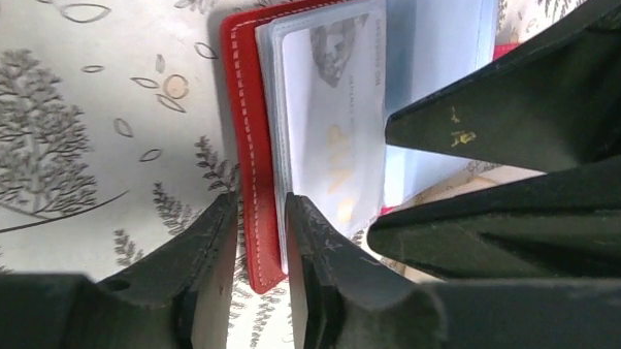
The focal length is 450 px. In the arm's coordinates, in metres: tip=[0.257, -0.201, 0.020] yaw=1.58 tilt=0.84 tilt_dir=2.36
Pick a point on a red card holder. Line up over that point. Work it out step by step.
Red card holder: at (239, 25)
Spot straight below the gripper: (256, 200)
Offset right in the image ≈ -0.004 m
Offset up in the image ≈ 0.059 m
Image right, in the arm's axes = (cos(yaw), sin(yaw)) = (cos(1.58), sin(1.58)) = (-0.009, 1.000)
Image up, in the arm's axes = (-sin(yaw), cos(yaw)) = (-1.000, -0.009)
Move = offset right × image right + offset up × image up = -0.004 × (-0.009, 1.000) + 0.059 × (-1.000, -0.009) = (-0.059, -0.005) m
Goal = tip + move = (0.257, -0.201) + (-0.059, -0.005) = (0.198, -0.206) m
Length of the move = √((-0.059)² + (-0.005)²) = 0.059 m
Lined up already (within 0.02 m)? 0.059 ≥ 0.02, so no
